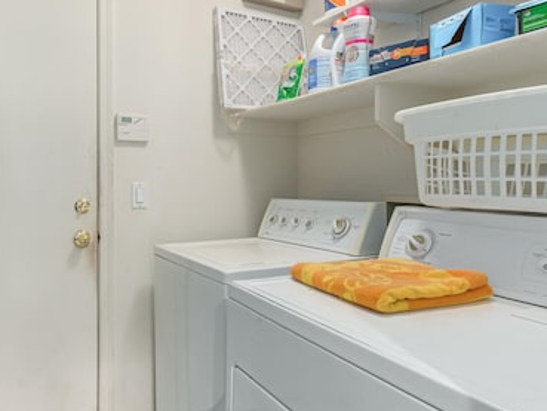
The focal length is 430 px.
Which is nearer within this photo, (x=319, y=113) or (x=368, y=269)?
(x=368, y=269)

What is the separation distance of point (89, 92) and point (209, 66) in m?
0.62

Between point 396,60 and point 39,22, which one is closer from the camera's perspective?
point 396,60

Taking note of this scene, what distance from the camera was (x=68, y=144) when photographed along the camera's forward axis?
1.76 metres

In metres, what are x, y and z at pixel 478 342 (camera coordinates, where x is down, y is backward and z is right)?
(0.24, -0.82, 0.35)

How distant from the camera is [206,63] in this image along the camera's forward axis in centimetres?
209

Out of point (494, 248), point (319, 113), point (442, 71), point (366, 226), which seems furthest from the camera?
point (319, 113)

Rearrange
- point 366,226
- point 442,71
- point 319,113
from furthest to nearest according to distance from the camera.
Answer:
point 319,113 → point 366,226 → point 442,71

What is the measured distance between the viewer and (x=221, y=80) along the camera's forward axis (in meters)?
2.04

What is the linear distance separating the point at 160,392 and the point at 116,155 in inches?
42.4

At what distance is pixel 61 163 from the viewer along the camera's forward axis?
69.1 inches

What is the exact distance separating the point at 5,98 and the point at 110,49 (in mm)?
500

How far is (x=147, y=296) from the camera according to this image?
1.97 metres

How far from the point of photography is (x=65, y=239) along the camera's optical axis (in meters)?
1.78

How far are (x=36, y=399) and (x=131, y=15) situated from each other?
5.76 feet

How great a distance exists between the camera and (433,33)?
130 centimetres

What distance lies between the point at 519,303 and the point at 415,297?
272mm

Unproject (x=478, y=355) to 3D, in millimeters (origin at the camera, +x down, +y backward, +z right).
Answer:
(241, -758, 325)

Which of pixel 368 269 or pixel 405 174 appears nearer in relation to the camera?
pixel 368 269

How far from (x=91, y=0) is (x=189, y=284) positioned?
1.32 meters

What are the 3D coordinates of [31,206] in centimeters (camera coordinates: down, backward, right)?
(1, -170, -103)

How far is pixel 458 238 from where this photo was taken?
124 cm

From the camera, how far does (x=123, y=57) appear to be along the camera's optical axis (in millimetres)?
1866
